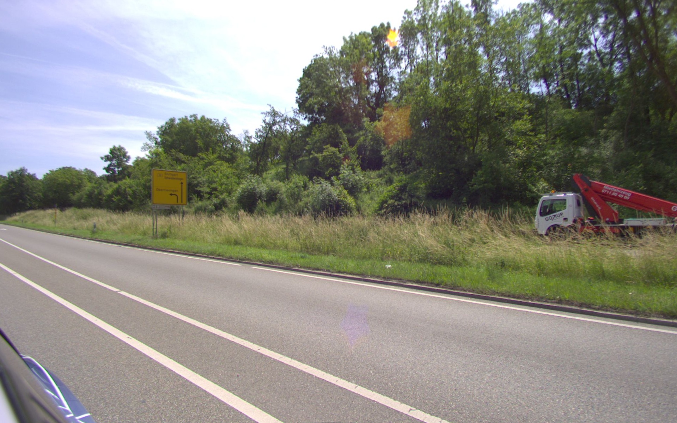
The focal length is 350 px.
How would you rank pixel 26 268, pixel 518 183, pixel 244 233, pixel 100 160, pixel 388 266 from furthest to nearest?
1. pixel 100 160
2. pixel 518 183
3. pixel 244 233
4. pixel 26 268
5. pixel 388 266

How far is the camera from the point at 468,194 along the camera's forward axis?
25023mm

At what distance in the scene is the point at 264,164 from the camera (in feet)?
160

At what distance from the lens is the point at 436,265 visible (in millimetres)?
8944

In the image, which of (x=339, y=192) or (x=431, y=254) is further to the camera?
(x=339, y=192)

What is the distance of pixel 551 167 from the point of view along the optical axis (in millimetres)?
26280

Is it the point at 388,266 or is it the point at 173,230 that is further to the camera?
the point at 173,230

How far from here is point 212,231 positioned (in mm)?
20102

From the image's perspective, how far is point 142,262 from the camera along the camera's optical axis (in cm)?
1198

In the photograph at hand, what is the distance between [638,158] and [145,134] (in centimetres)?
7427

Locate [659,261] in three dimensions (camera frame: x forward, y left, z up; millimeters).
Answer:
(6268, -5805, -875)

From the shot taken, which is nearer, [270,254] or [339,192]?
[270,254]

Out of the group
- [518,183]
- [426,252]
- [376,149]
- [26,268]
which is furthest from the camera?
[376,149]

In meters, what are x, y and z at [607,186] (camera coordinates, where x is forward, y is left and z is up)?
(14.10, -10.96, 0.92)

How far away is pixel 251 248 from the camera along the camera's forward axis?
46.9ft

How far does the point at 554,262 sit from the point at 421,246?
10.9 feet

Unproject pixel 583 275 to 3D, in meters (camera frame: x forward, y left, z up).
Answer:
(6.84, -4.87, -1.23)

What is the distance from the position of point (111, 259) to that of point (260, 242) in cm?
528

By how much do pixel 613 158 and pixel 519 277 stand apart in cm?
2762

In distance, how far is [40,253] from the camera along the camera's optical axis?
51.2 ft

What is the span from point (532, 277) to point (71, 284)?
9863 mm

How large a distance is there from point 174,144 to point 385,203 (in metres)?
58.2

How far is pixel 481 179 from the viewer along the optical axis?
74.5 ft
